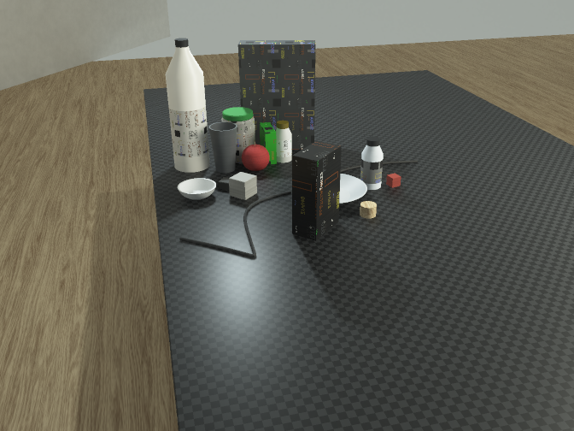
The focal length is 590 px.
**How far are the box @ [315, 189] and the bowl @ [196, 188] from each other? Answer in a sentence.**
From the box @ [315, 189] to the bowl @ [196, 188] it is 0.37m.

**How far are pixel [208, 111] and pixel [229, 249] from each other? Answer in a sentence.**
From pixel [208, 111] to pixel [229, 249] it is 0.90m.

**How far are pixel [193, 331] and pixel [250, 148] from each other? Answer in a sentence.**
From pixel [193, 331] to pixel [250, 148] it is 0.63m.

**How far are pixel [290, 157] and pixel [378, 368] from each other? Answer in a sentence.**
From pixel [290, 157] to pixel [378, 368] it is 0.79m.

